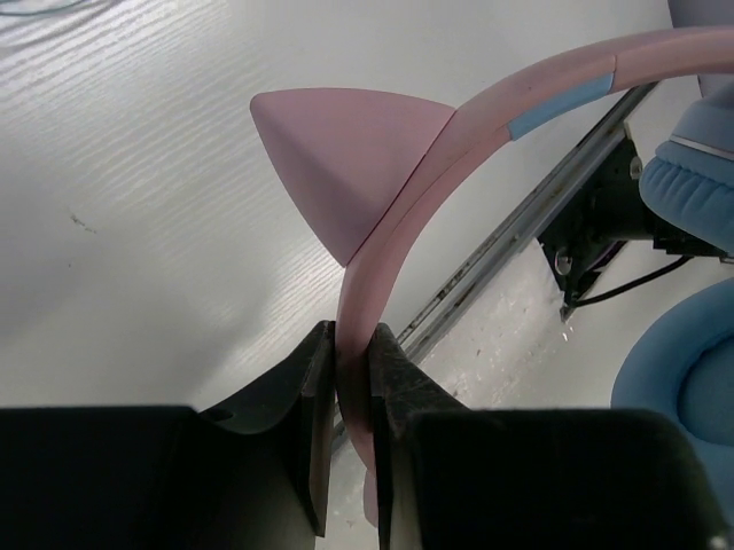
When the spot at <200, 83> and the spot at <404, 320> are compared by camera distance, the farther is the spot at <404, 320>.
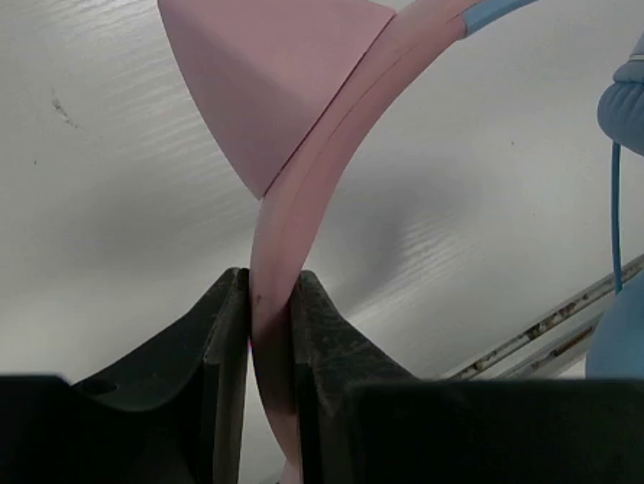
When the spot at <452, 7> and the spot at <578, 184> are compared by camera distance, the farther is the spot at <578, 184>.
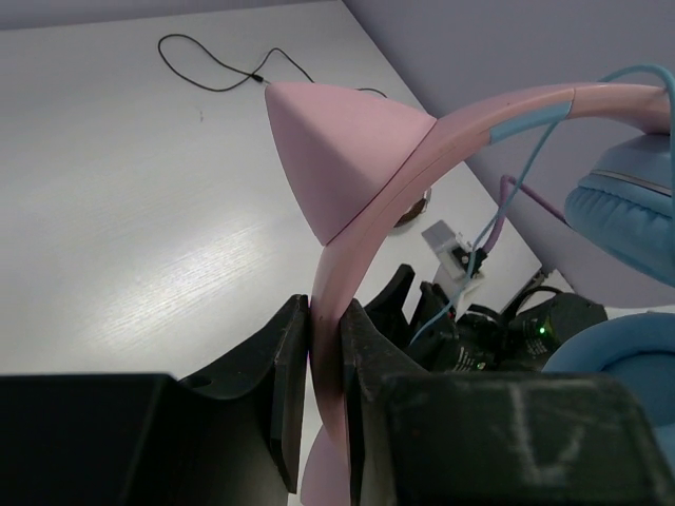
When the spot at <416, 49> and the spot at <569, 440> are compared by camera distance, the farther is the spot at <416, 49>.
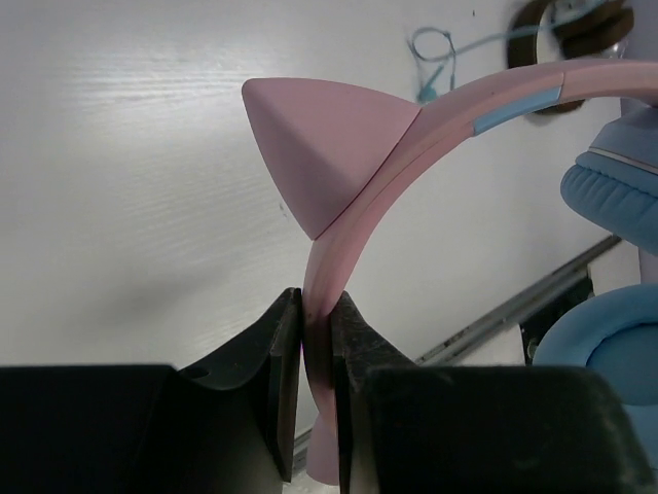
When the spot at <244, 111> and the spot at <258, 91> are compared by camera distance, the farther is the spot at <244, 111>.
